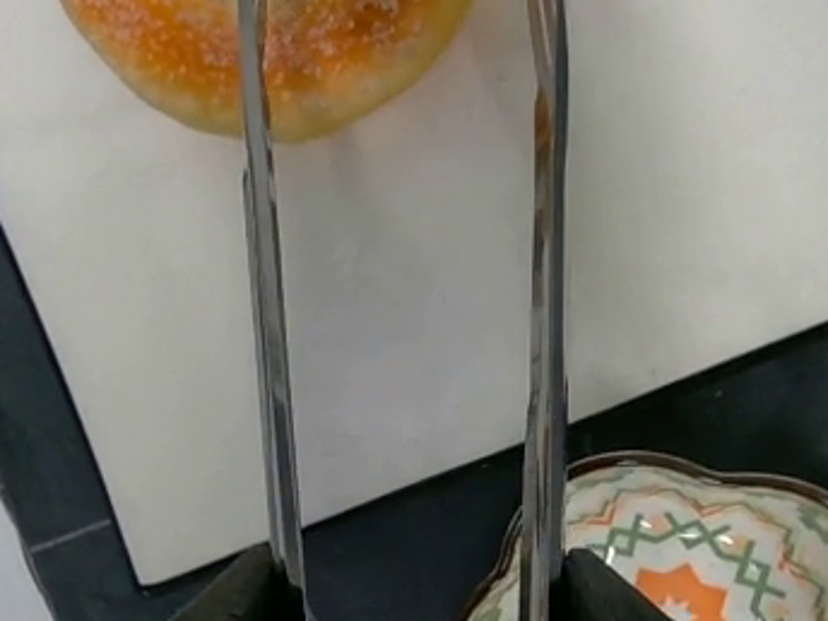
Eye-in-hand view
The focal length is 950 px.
If the scalloped dish at pixel (x=814, y=557) were pushed to the right in the image, would it end up nearer the photo's centre? Answer: No.
If a pan meant to centre the scalloped dish at pixel (x=814, y=557) went the wrong way, which edge of the view would the scalloped dish at pixel (x=814, y=557) drift toward, left or right? Answer: Right.
